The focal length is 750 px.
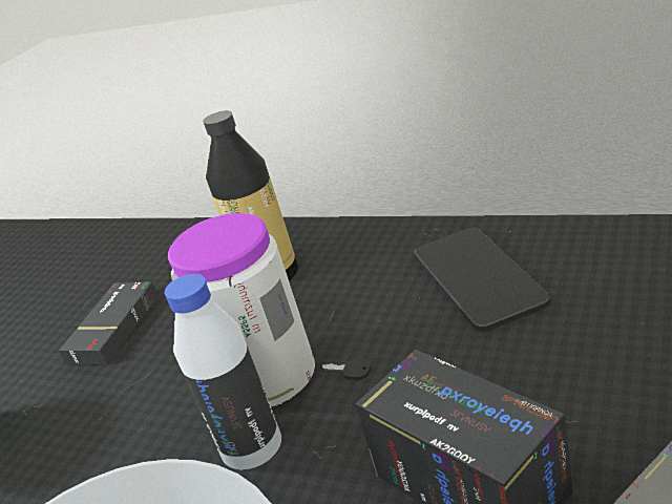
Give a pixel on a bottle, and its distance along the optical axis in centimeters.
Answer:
[222, 376], 54.8 centimeters

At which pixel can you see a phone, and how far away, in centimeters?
(481, 278), 72.2 centimeters

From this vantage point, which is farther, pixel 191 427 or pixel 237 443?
pixel 191 427

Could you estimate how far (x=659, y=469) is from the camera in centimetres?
46.3

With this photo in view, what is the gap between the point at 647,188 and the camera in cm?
219.1

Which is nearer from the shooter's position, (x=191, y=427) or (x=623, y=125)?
(x=191, y=427)

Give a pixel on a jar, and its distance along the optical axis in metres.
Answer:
[250, 295], 0.588 metres

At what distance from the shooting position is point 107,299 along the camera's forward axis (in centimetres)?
83.0

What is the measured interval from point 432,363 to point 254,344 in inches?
6.02

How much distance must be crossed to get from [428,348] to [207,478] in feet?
0.747

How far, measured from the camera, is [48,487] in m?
0.633

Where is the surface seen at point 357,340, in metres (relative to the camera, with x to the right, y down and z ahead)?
(0.020, 0.083, 0.700)

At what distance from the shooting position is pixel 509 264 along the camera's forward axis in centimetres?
73.1

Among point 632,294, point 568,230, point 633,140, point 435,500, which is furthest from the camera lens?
point 633,140

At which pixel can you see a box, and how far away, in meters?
(108,324), 0.785 meters

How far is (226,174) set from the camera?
2.430 feet

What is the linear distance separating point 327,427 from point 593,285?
0.911 feet

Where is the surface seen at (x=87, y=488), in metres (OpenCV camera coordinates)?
(-0.185, 0.177, 0.561)

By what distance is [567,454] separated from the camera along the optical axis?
487 millimetres

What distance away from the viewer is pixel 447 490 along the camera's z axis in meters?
0.491

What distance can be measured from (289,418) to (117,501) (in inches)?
5.93
